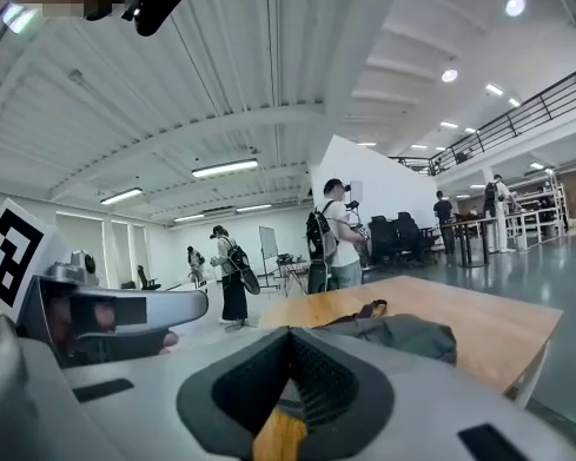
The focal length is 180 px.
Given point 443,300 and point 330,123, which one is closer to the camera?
point 443,300

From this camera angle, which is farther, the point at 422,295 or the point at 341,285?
the point at 341,285

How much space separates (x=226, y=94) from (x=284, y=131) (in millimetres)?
1182

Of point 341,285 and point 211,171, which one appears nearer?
point 341,285

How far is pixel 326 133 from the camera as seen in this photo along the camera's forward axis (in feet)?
8.49

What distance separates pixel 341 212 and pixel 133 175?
412.8 cm

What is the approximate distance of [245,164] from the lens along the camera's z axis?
3071 millimetres

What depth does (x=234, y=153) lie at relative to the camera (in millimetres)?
3224

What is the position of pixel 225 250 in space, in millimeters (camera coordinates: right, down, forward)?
(-952, 298, 2615)

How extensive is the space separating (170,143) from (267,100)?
4.823 ft

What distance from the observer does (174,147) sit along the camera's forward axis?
2612 mm

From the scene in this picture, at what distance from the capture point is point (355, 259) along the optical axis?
1565 mm

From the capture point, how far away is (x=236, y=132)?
260.2 centimetres

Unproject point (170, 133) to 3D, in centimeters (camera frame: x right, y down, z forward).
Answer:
(-168.1, -140.9, 214.3)

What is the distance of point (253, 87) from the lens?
5.881 feet

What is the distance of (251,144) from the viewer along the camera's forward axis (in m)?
3.03

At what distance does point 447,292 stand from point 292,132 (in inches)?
119.02
